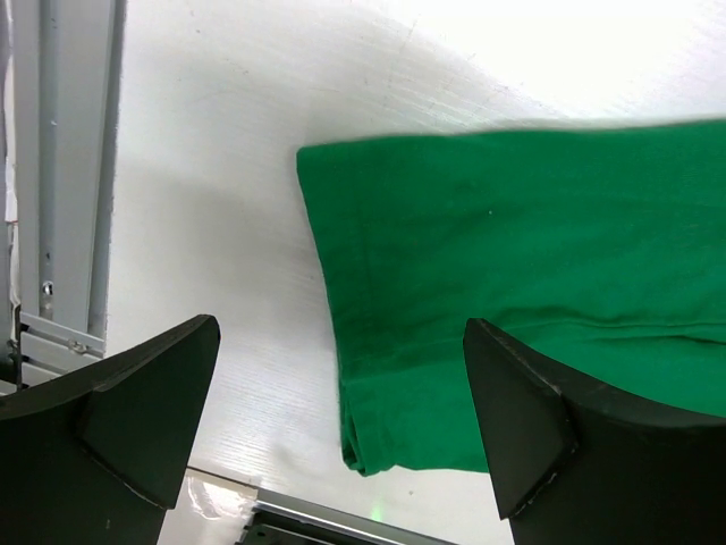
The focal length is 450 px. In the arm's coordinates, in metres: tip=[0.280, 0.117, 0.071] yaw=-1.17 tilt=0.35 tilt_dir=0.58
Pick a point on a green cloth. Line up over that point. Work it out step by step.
Green cloth: pixel (581, 241)
Where the gripper would land: (352, 244)
Offset right in the image: about 0.098 m
Offset up in the image: about 0.006 m
Image right, in the arm's axes = (cos(yaw), sin(yaw)) = (cos(-1.17), sin(-1.17)) = (0.390, -0.921)
Image up, in the arm's axes = (-sin(yaw), cos(yaw)) = (0.921, 0.390)
Move = offset right * image right + offset up * image up = 0.098 * (0.390, -0.921) + 0.006 * (0.921, 0.390) = (0.044, -0.088) m
New position = tip + move = (0.280, 0.117) + (0.044, -0.088) = (0.324, 0.029) m
Distance to move = sqrt(0.044^2 + (-0.088)^2) = 0.098 m
Lined up already (within 0.02 m)? 0.098 >= 0.02, so no
